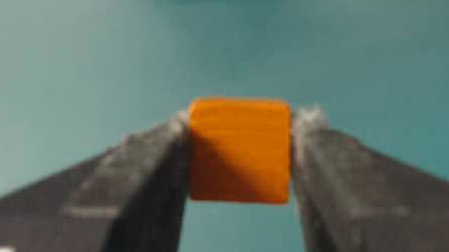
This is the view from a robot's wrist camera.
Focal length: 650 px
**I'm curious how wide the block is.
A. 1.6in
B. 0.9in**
B

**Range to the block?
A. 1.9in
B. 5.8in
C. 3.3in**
B

